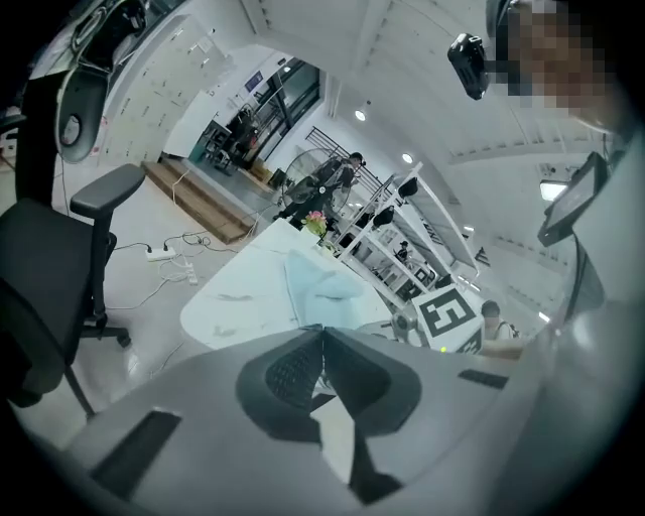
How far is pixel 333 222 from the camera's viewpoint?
299.1 centimetres

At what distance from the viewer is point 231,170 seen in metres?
3.085

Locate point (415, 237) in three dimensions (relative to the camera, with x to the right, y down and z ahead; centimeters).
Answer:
(122.2, -22.8, 179.7)

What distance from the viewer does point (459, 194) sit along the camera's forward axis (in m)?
1.933

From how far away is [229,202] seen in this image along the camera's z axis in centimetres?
188.7

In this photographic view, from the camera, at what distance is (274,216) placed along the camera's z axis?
2.404 metres

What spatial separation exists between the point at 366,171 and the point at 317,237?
7395 mm

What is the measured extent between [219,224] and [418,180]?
2.233m

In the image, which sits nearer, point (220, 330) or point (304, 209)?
point (220, 330)

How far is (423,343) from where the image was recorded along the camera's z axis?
5.60 inches

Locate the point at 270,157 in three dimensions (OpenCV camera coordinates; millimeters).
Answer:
(-2106, -3984, 5441)

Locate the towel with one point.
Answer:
(316, 286)

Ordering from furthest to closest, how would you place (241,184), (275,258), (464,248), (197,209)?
(241,184), (464,248), (197,209), (275,258)

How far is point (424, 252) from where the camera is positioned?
2006mm

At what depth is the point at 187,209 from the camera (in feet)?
4.314

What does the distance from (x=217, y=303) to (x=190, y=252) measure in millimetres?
1304

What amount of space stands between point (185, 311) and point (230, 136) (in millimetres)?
4116

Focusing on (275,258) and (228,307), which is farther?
(275,258)
